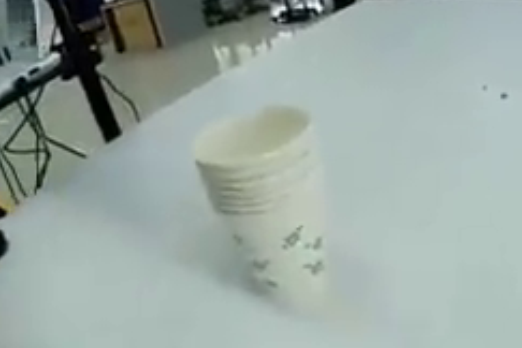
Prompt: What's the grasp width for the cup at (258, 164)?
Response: 2.4 in.

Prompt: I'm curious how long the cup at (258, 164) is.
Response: 5.1 in.

